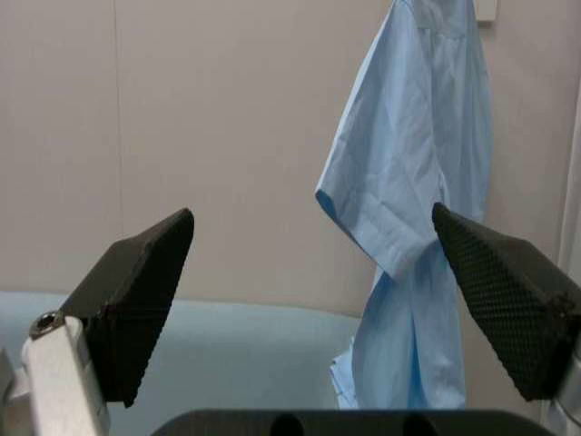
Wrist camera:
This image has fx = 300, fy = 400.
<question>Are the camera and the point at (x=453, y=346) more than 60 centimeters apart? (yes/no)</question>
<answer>No.</answer>
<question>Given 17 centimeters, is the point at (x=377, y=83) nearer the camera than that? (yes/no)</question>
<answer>No.</answer>
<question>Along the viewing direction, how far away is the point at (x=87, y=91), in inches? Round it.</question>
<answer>29</answer>
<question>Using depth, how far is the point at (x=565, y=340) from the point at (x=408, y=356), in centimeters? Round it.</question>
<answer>42</answer>
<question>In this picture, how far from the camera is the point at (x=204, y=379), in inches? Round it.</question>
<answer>27</answer>
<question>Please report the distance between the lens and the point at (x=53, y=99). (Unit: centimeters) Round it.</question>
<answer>74</answer>
